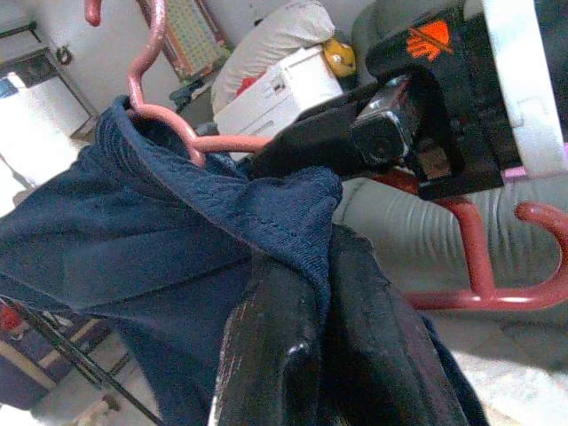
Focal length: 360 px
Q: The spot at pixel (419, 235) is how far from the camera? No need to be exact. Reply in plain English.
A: It's 0.80 meters away.
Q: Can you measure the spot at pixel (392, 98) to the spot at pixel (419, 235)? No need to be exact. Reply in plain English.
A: Just about 0.76 meters.
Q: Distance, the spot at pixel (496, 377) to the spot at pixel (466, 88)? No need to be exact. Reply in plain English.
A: It's about 0.94 meters.
